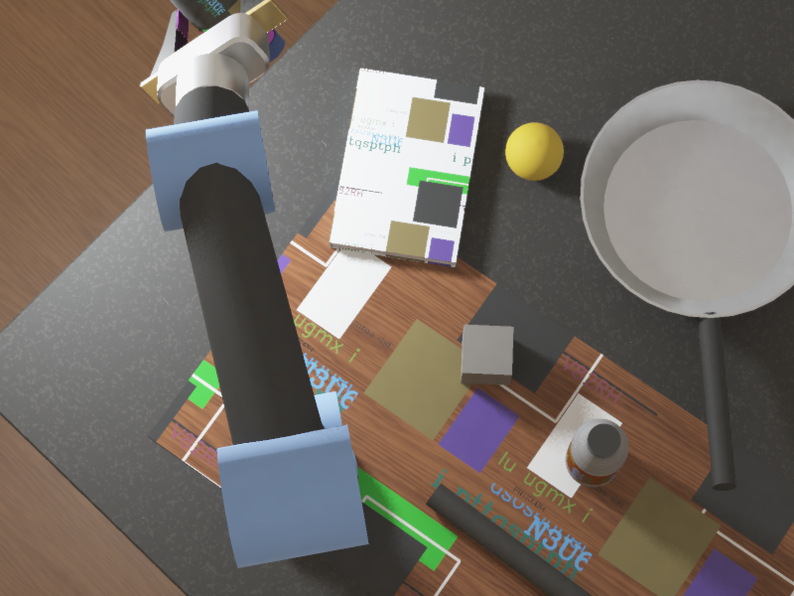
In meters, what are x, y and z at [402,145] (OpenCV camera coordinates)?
(0.005, -0.150, 1.956)

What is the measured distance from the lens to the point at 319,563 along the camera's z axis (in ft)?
6.150

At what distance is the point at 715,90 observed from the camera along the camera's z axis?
6.405 ft

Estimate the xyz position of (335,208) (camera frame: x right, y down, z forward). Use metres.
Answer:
(-0.060, -0.088, 1.941)

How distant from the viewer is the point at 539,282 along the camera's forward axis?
1.943m

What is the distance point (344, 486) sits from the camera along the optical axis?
4.043 feet

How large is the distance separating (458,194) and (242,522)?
2.522 feet

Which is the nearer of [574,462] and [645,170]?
[574,462]

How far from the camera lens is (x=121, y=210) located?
9.234 feet

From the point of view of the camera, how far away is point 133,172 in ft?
9.280

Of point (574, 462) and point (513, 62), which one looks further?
point (513, 62)

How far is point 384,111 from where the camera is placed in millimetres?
1964

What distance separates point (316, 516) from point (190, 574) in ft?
2.187

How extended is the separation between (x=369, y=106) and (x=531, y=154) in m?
0.172

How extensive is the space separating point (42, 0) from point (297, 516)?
5.950 feet

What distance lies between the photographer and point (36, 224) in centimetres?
280.9
